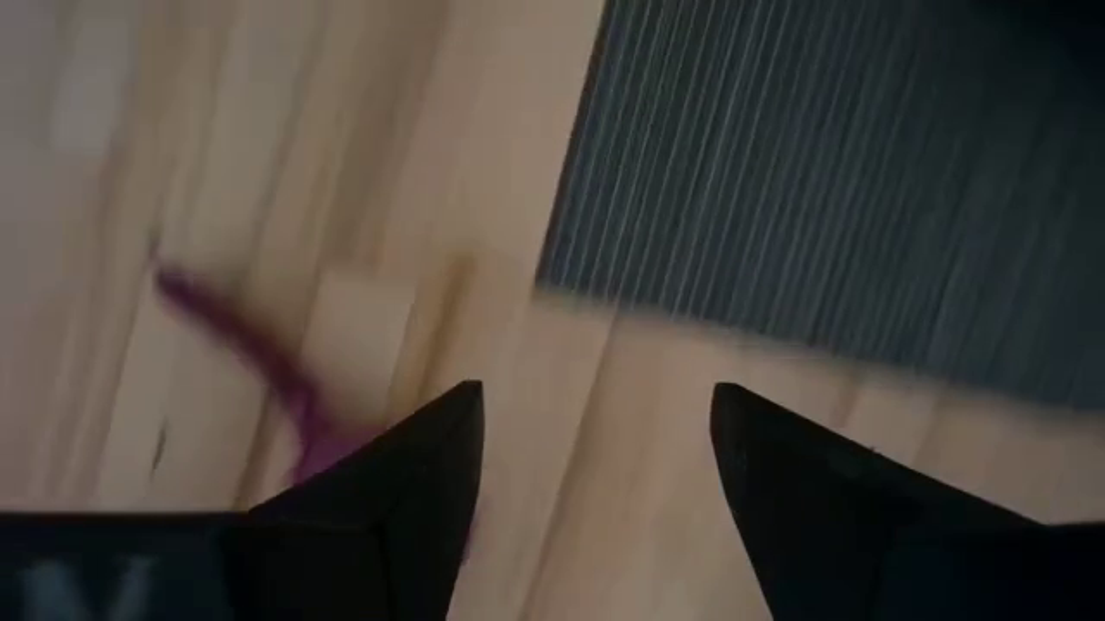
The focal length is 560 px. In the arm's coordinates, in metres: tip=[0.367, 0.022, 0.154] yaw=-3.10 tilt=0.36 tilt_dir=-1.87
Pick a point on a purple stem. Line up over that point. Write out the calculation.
Purple stem: pixel (244, 352)
Going straight down, the gripper lands at: (537, 353)
Error right in the picture ≈ -0.131 m
Error up in the picture ≈ 0.002 m
Picture right, in the arm's axes = (cos(yaw), sin(yaw)) = (cos(-3.10), sin(-3.10)) = (-0.999, -0.042)
Picture up, in the arm's axes = (-sin(yaw), cos(yaw)) = (0.042, -0.999)
Move = error right × picture right + error up × picture up = -0.131 × (-0.999, -0.042) + 0.002 × (0.042, -0.999) = (0.131, 0.004) m
New position = tip + move = (0.367, 0.022) + (0.131, 0.004) = (0.498, 0.026) m
Length of the move = √(0.131² + 0.004²) = 0.131 m
Lined up to begin with (within 0.02 m)? 0.131 ≥ 0.02, so no
